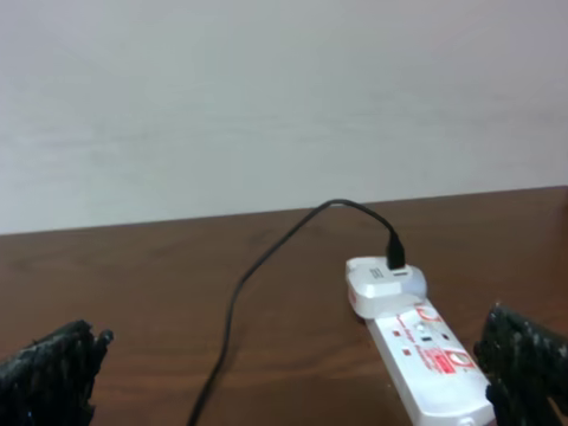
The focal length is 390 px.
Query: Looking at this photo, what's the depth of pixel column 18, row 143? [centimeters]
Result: 55.9 cm
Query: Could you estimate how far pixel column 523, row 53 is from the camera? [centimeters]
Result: 58.2 cm
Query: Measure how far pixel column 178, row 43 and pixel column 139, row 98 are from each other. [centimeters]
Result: 9.8 cm
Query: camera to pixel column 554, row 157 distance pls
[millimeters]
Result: 657 mm
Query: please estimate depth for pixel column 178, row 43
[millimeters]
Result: 528 mm
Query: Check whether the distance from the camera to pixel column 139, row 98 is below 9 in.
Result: No
